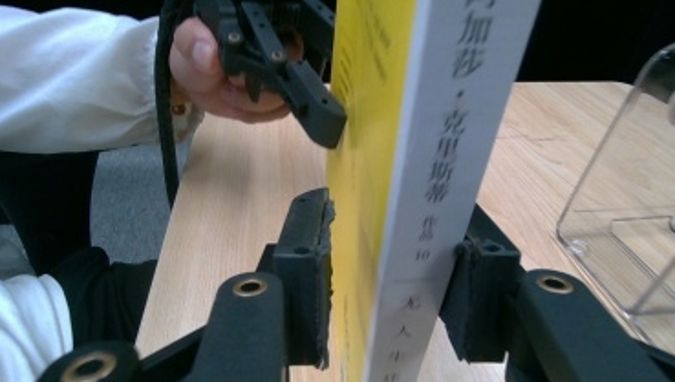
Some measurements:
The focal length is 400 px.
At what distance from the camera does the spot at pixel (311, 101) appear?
around 18.2 cm
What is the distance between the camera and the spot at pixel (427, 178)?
around 6.8 cm
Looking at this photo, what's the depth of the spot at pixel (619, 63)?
around 125.2 cm
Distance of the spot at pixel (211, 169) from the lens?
around 35.0 cm
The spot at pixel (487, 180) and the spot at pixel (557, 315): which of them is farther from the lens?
the spot at pixel (487, 180)
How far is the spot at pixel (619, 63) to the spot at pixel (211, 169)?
around 141.7 cm
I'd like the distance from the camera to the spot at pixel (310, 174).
around 35.2 cm
